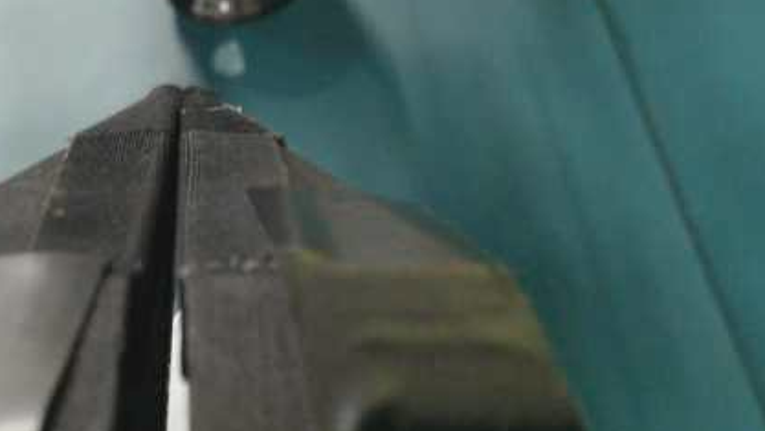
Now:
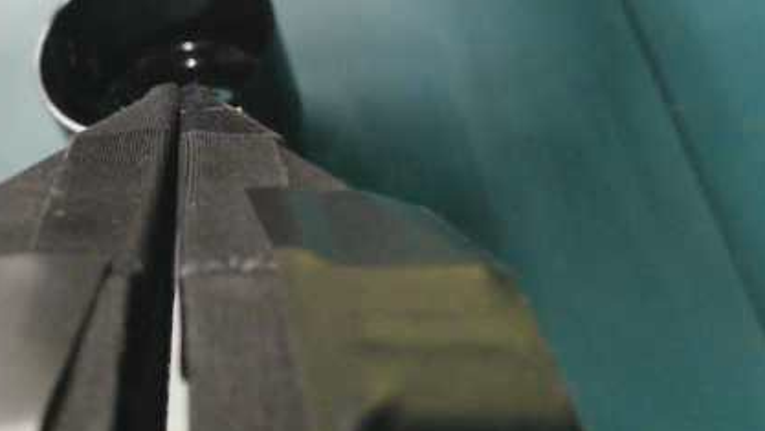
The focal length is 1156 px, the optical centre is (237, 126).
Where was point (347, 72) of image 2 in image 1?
[375, 166]
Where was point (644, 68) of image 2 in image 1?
[653, 178]
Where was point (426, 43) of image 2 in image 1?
[450, 143]
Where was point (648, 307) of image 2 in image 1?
[649, 400]
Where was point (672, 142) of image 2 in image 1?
[677, 248]
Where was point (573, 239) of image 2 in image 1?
[581, 332]
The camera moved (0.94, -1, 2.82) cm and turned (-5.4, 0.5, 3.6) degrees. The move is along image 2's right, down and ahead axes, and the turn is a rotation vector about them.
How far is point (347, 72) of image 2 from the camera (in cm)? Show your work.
In image 1: (375, 166)
Lens distortion: small
Corrected for the turn = (375, 166) rotated by (5.4, -0.5, -3.6) degrees = (364, 49)
Parallax in y = 49 - 72 = -23 px
Pixels from centre = 49 - 126 = -77 px
Depth = (focal length * move down - pixels from centre * move ahead) / parallax = (1156 * (-1) - (-77) * 2.82) / (-23) = (-1156 - (-217.14)) / (-23) = -938.86 / (-23) = 40.8 cm
